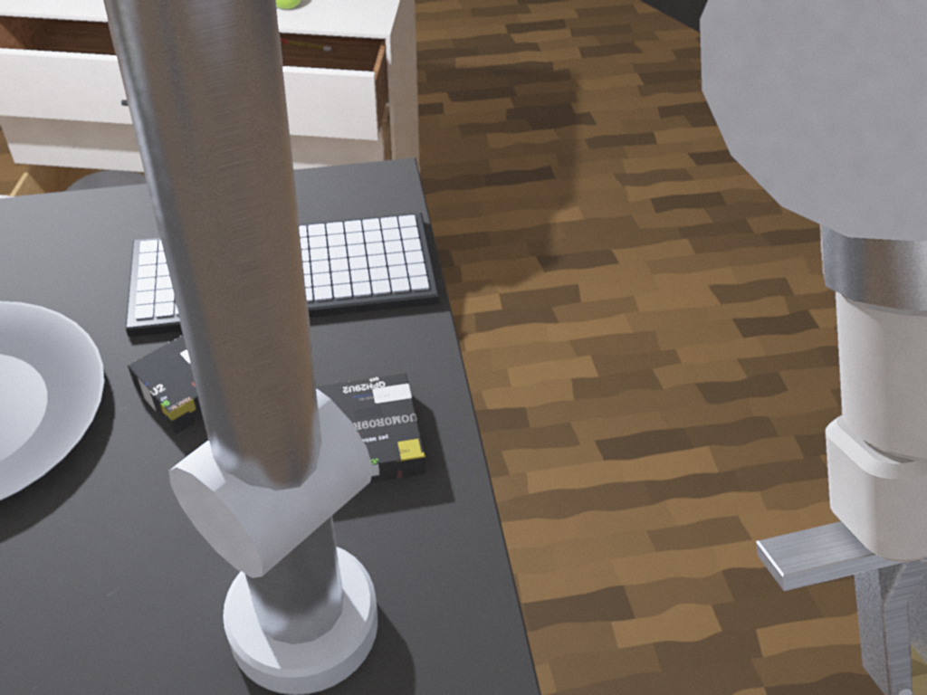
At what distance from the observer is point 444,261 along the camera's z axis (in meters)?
2.436

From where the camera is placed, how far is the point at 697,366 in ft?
7.268

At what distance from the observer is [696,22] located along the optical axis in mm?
3143

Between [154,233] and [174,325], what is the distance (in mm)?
155

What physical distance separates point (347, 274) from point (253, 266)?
561 mm

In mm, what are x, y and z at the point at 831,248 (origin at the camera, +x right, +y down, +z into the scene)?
(100, -27, 282)

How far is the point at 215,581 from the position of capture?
813mm

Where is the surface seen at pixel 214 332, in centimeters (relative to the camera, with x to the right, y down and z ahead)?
(-12.1, -0.7, 50.1)

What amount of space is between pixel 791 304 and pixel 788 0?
2.213 meters

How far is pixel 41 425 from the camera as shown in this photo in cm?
91.2

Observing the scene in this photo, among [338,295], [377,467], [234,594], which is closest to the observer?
[234,594]

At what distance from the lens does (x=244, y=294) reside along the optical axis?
482 millimetres

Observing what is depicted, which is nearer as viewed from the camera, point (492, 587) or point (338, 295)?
point (492, 587)

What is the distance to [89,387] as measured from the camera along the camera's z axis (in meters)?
0.927

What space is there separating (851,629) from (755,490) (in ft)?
1.027

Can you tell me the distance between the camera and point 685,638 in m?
1.784

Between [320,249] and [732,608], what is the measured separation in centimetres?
113.4

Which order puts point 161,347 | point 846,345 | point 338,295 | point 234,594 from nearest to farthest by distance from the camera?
1. point 846,345
2. point 234,594
3. point 161,347
4. point 338,295

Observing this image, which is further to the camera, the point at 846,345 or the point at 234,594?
the point at 234,594

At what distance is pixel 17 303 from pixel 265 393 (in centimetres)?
56.4

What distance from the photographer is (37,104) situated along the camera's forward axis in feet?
6.011

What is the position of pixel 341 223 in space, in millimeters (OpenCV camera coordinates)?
(-127, -129, 1084)

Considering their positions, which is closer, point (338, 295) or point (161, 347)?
point (161, 347)
